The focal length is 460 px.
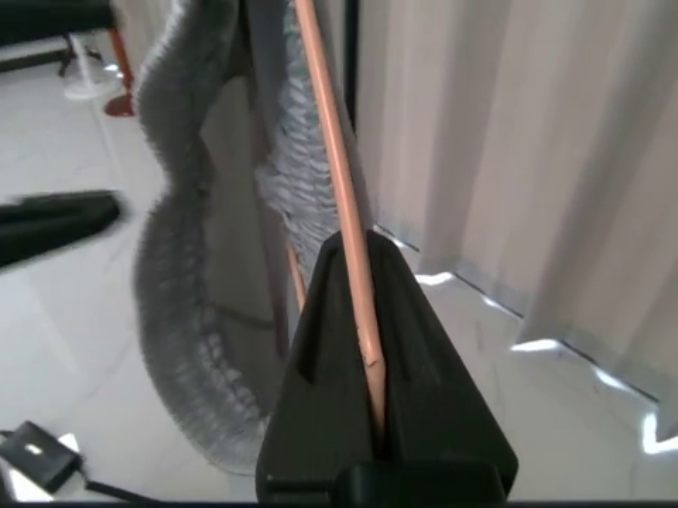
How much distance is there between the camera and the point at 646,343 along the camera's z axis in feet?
4.037

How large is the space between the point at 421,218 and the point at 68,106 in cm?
266.2

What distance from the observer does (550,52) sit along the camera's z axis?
3.596 ft

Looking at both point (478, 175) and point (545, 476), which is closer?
point (545, 476)

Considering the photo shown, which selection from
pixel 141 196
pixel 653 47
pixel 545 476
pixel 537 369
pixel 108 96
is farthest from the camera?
pixel 108 96

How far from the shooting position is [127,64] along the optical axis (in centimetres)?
298.0

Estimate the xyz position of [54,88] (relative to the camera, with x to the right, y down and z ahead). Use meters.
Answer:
(-2.115, -1.233, 3.264)

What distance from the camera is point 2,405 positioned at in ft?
4.123

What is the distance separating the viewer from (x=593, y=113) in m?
1.076

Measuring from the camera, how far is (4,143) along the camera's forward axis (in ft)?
8.648

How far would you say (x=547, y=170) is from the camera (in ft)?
4.030

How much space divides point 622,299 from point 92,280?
68.22 inches

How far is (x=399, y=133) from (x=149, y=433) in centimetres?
123.2

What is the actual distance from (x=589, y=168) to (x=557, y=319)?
0.495 metres

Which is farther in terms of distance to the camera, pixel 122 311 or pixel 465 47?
pixel 122 311

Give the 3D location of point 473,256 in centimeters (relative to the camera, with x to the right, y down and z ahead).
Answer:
(45.9, 0.7, 159.1)

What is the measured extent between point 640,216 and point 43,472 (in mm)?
1570

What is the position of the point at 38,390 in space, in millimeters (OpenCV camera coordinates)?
(-891, 404, 1300)

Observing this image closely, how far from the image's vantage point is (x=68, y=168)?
237.3 centimetres

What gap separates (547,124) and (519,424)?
2.608 feet

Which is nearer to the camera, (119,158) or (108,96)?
(119,158)

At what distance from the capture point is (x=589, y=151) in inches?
42.36

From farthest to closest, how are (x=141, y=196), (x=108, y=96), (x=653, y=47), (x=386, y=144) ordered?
(x=108, y=96) → (x=141, y=196) → (x=386, y=144) → (x=653, y=47)
